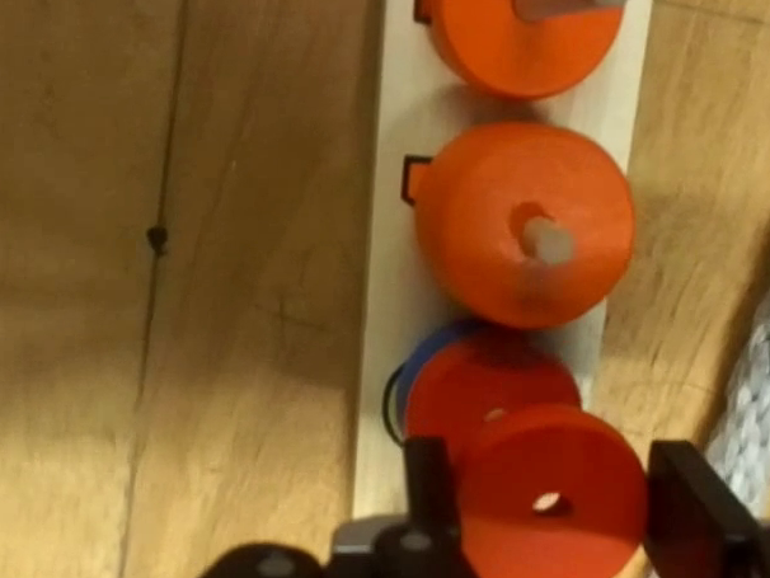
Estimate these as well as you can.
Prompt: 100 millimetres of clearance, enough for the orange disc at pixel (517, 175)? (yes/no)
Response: yes

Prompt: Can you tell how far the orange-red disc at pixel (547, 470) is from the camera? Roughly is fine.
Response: 160 millimetres

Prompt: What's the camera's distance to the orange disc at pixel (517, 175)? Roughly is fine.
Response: 172 millimetres

